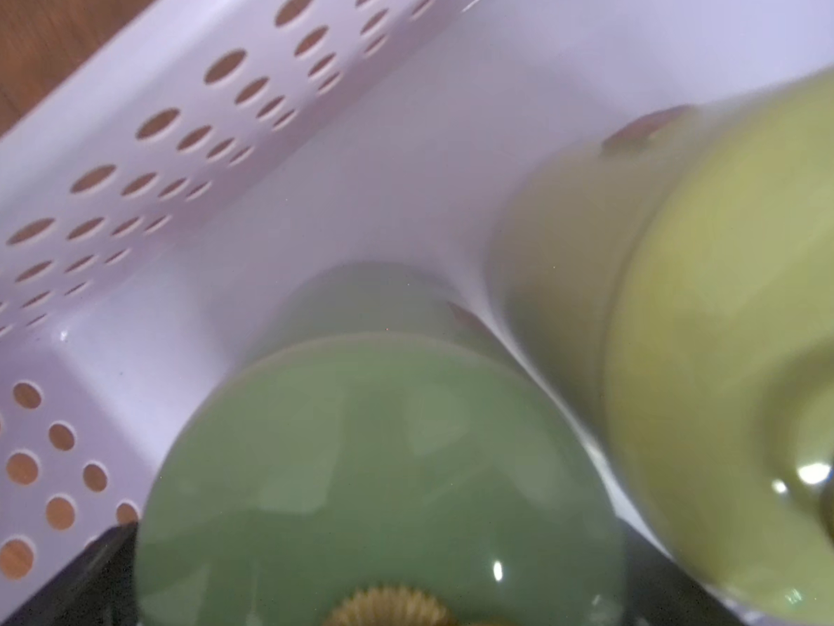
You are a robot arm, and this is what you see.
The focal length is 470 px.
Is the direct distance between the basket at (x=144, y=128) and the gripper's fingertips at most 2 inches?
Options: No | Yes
No
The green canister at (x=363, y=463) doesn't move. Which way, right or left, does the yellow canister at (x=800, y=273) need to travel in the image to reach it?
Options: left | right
left
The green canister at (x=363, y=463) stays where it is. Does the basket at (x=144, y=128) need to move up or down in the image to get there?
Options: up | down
down
